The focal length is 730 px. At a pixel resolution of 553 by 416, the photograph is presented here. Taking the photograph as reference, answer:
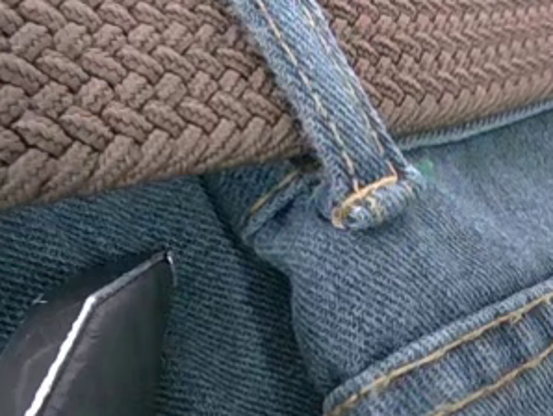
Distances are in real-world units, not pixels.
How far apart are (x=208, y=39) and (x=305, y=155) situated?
2.0cm

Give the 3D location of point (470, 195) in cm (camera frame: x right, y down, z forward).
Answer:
(3.1, -0.2, 11.4)

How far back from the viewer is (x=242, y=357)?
0.10 metres

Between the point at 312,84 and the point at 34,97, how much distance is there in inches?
1.32

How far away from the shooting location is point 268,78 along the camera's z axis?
97 millimetres

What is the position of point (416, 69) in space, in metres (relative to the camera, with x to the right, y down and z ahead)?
(0.021, -0.021, 0.109)

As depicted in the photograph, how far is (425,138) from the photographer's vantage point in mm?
112

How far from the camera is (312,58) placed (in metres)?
0.10

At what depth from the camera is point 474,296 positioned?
102 mm

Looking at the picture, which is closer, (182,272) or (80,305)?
(80,305)

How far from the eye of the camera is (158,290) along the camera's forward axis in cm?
9.4

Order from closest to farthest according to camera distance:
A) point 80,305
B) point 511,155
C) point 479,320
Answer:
1. point 80,305
2. point 479,320
3. point 511,155

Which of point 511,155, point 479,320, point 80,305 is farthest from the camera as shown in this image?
point 511,155

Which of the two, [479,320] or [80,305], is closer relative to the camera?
[80,305]

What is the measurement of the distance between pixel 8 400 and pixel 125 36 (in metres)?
0.05

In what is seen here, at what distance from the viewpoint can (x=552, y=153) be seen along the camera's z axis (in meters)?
0.13

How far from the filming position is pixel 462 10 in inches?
4.74

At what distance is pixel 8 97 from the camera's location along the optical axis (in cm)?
8.5

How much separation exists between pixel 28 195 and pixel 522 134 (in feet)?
0.27

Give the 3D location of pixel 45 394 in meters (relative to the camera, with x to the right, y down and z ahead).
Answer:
(-0.020, 0.017, 0.067)

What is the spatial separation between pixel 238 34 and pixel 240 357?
0.04 m
